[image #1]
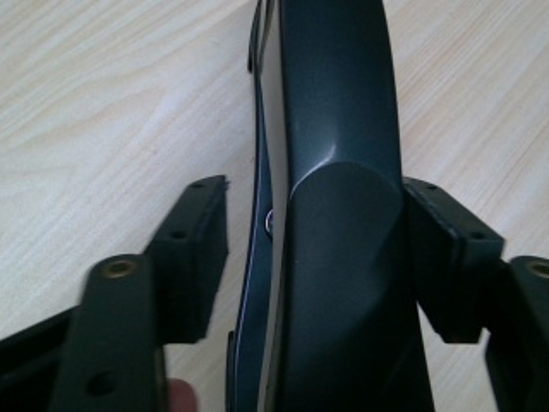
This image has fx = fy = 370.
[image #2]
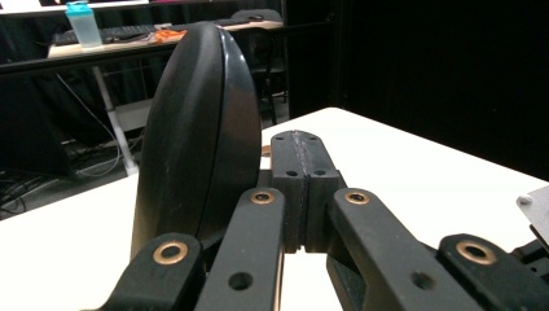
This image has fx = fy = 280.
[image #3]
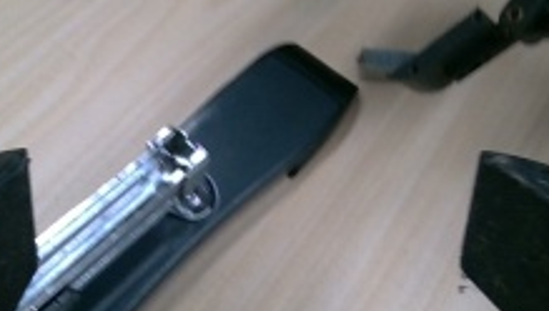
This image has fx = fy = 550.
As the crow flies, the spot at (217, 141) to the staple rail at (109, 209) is 7 centimeters.
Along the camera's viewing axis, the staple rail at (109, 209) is 17 centimeters out.
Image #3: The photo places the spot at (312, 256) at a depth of 22 centimeters.
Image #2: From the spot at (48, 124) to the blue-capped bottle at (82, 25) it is 50 centimeters.
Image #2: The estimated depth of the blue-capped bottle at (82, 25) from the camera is 107 centimeters.
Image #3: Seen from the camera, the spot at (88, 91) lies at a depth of 24 centimeters.
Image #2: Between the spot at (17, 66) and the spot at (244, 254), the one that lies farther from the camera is the spot at (17, 66).
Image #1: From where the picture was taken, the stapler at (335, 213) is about 9 centimeters away.
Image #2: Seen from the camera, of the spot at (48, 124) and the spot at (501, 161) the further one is the spot at (48, 124).
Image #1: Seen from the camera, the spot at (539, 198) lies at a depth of 19 centimeters.
